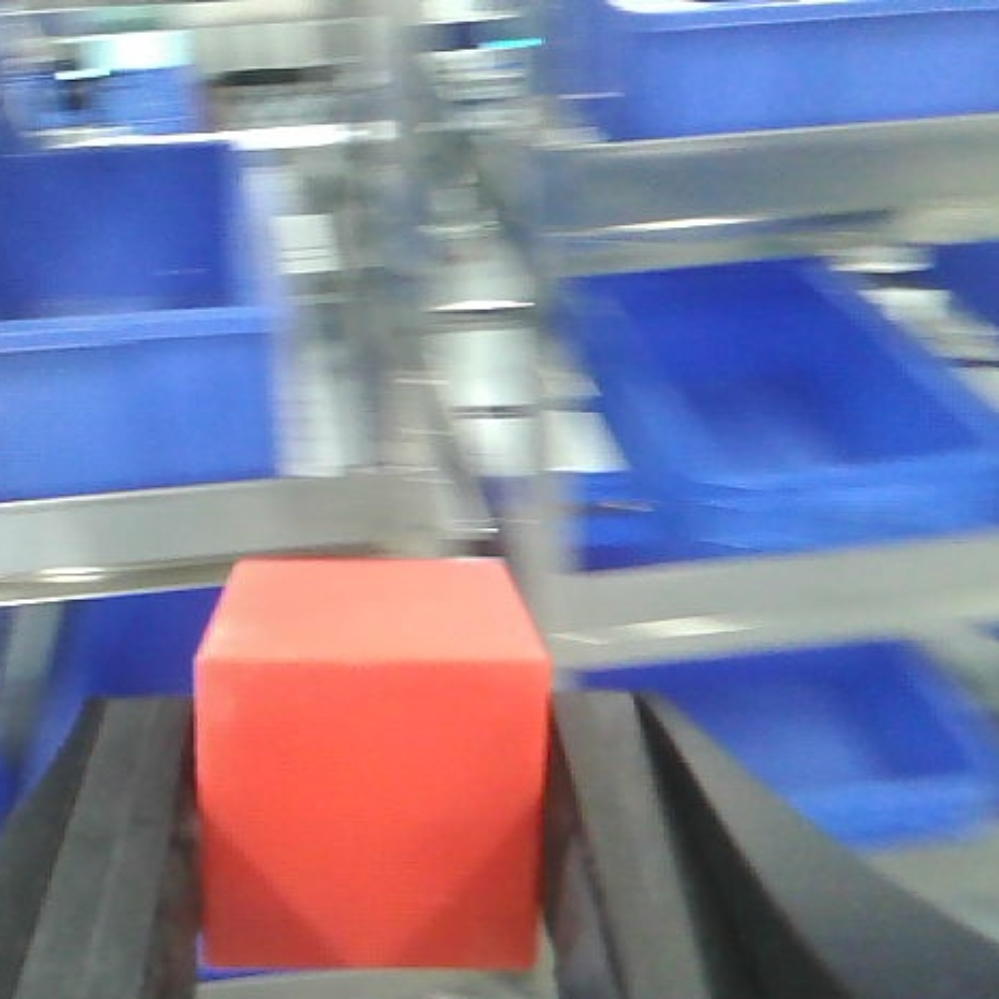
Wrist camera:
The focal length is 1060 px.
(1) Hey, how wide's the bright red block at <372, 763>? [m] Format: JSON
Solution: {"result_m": 0.03}
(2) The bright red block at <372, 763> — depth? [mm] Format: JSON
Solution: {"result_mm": 102}
